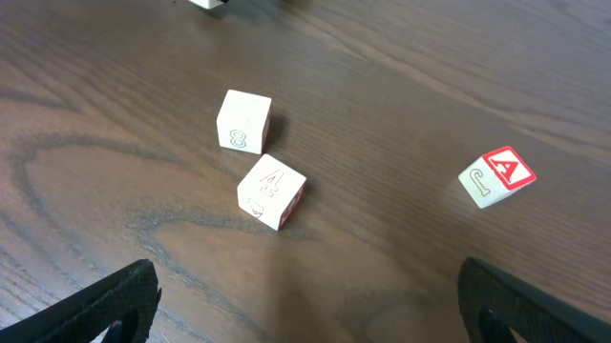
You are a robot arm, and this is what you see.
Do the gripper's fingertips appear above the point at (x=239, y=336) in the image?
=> yes
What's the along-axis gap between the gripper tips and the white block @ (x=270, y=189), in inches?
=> 3.3 inches
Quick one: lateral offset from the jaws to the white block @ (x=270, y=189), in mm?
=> left by 18 millimeters
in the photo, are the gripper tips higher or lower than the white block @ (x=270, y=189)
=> lower
